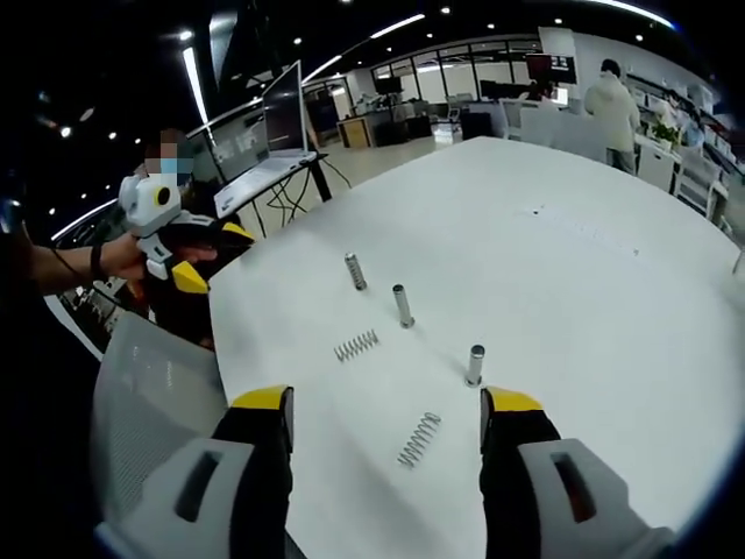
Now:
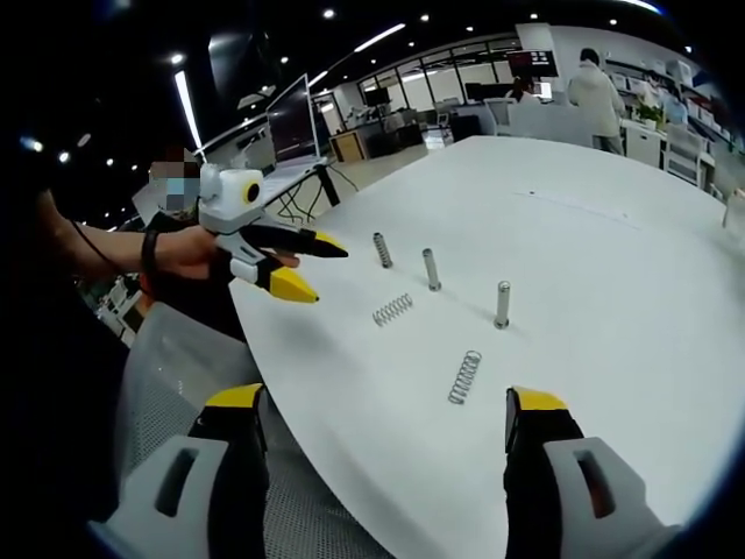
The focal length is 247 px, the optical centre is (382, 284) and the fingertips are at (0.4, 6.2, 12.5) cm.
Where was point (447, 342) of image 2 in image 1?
[409, 393]
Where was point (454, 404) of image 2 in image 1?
[403, 467]
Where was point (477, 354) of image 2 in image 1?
[437, 416]
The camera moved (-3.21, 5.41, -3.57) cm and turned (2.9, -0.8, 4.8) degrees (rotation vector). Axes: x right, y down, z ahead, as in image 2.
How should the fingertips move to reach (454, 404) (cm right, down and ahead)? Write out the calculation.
In image 1: (403, 467)
Lens distortion: too large to triangulate
Estimated depth ≈ 20.0 cm
Right of the camera ≈ 6.6 cm
Down from the camera ≈ 11.0 cm
Offset = (right, down, depth) - fingertips = (6.6, 11.0, 20.0) - (0.4, 6.2, 12.5) = (6.2, 4.8, 7.5) cm
Would closing now pinch that exact spot? no
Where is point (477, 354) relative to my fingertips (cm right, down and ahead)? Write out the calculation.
In image 1: (437, 416)
Lens distortion: too large to triangulate
Estimated depth ≈ 22.8 cm
Right of the camera ≈ 9.6 cm
Down from the camera ≈ 7.0 cm
Offset = (right, down, depth) - fingertips = (9.6, 7.0, 22.8) - (0.4, 6.2, 12.5) = (9.2, 0.8, 10.3) cm
Would closing now pinch that exact spot? no
